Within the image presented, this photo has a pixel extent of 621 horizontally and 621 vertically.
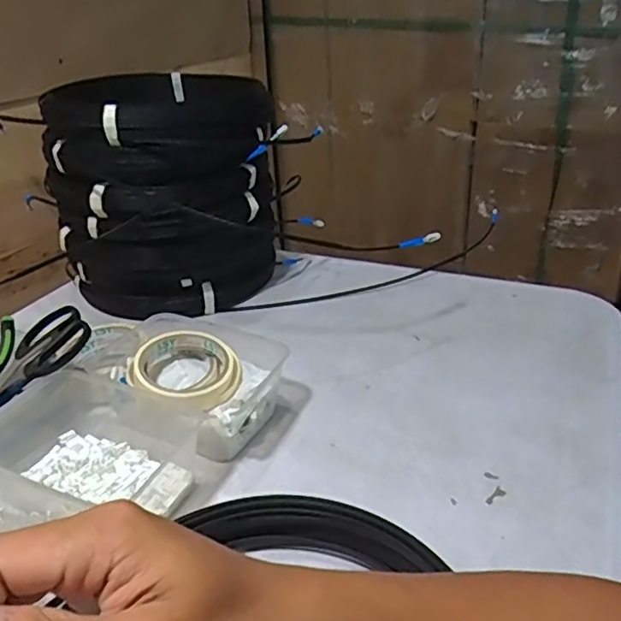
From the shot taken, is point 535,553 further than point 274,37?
No

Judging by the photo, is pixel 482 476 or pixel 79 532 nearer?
pixel 79 532

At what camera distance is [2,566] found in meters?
0.201

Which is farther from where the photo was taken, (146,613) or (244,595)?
(244,595)

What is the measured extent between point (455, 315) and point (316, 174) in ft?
2.747

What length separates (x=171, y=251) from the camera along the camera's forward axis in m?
0.736

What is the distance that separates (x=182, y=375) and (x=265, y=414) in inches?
3.58

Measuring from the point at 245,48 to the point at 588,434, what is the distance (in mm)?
1219

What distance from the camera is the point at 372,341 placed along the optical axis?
727mm

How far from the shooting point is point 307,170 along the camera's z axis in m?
1.509

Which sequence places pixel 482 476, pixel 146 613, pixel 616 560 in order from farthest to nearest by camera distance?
1. pixel 482 476
2. pixel 616 560
3. pixel 146 613

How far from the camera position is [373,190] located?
4.820 ft

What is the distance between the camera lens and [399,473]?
0.531 meters

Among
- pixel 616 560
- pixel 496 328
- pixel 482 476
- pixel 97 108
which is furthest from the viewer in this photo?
pixel 496 328

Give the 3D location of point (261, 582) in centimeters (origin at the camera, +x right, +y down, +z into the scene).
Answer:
(-1.9, 10.7, 24.0)

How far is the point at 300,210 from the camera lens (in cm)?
156.9

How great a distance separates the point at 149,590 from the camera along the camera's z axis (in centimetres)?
21.0

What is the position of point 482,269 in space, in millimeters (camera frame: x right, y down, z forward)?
(412, -99, 1460)

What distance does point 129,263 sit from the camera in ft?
2.405

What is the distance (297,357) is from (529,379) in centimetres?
24.8

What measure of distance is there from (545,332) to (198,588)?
1.974 ft

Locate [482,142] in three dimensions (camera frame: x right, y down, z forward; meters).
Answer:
(0.367, -0.360, 1.309)

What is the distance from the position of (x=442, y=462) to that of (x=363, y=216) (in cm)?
104.2
